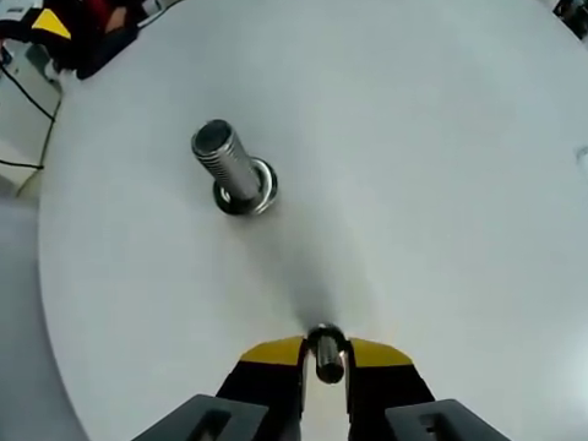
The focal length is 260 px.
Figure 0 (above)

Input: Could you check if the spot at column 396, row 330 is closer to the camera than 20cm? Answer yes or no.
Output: yes
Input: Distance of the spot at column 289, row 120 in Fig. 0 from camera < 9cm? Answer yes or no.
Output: no
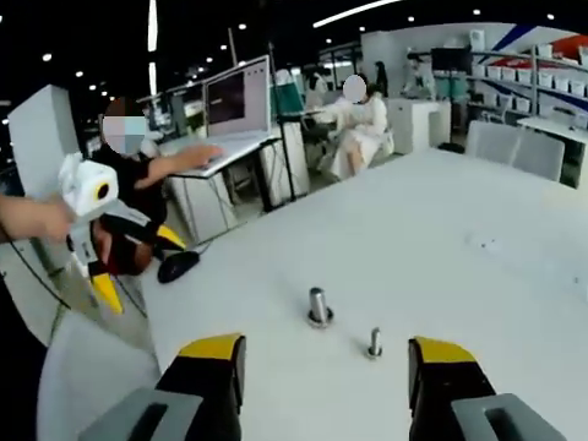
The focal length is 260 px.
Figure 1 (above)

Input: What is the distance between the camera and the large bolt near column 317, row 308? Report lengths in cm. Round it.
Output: 32cm
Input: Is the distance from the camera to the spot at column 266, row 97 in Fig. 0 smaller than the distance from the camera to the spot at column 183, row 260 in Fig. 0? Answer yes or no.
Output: no
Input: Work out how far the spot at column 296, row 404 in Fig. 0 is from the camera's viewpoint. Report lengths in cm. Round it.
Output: 6cm
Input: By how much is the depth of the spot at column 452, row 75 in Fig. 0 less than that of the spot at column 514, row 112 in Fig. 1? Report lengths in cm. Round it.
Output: 306cm
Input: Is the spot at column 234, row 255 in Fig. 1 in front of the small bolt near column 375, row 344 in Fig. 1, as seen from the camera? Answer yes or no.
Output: no
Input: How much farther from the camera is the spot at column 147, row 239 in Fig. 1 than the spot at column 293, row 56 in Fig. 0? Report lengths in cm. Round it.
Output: 14cm
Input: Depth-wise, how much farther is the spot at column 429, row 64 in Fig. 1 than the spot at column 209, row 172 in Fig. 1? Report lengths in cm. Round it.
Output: 266cm
